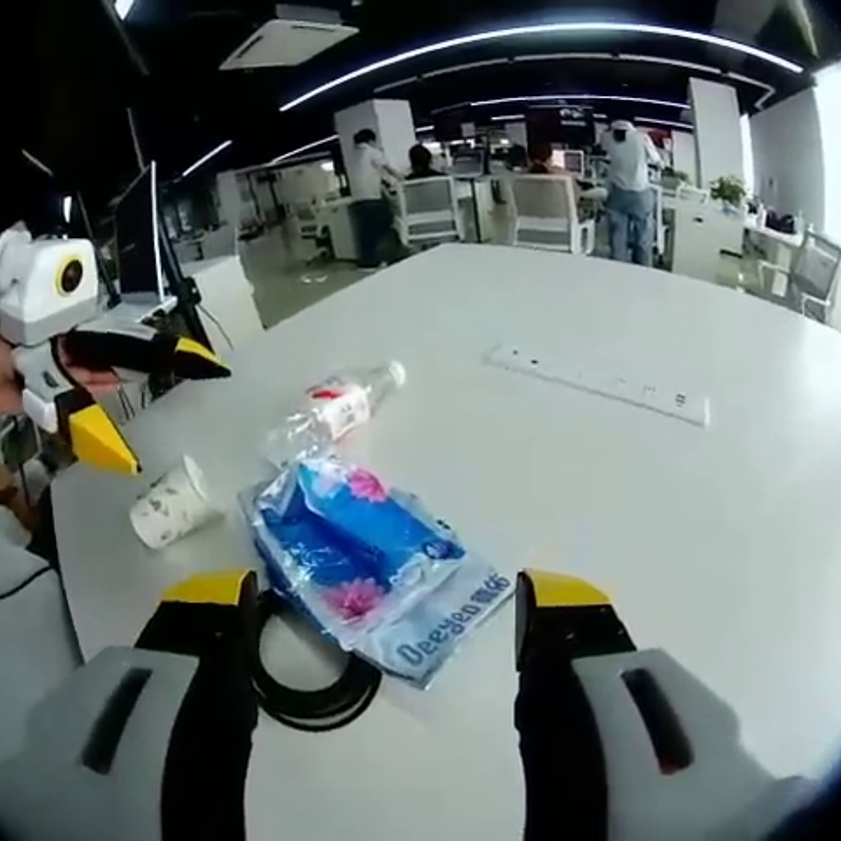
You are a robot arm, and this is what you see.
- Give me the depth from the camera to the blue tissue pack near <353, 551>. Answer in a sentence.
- From where the picture was taken, the blue tissue pack near <353, 551> is about 218 mm away.
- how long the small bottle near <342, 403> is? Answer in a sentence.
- Tip to tip, the small bottle near <342, 403> measures about 177 mm.
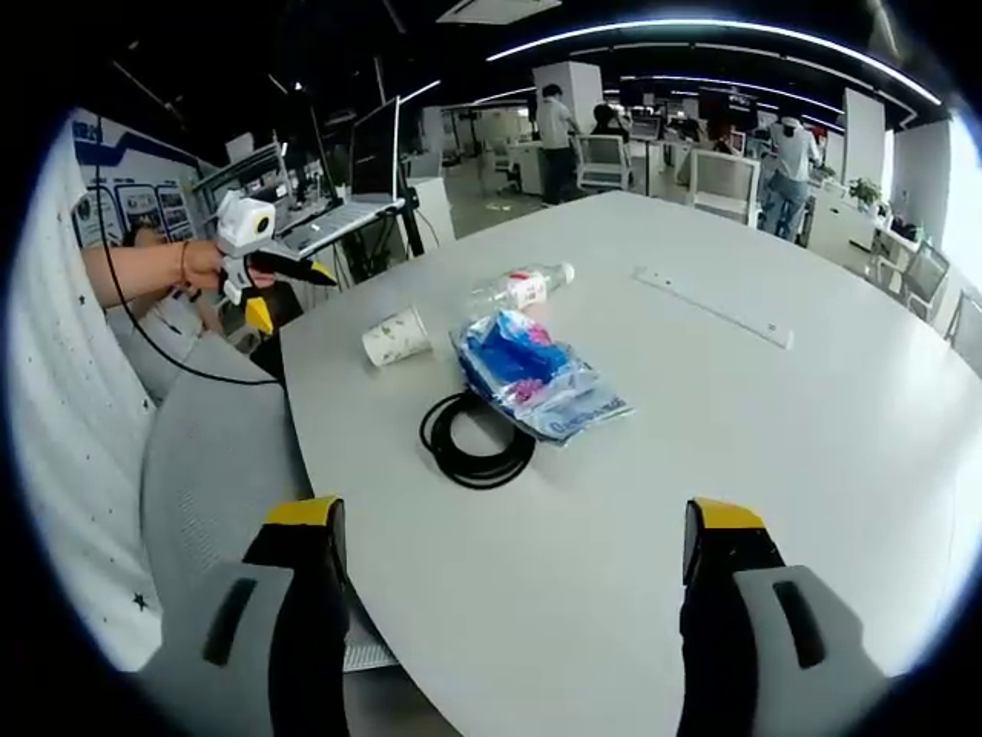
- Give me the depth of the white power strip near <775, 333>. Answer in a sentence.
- From where the picture was taken, the white power strip near <775, 333> is about 364 mm away.
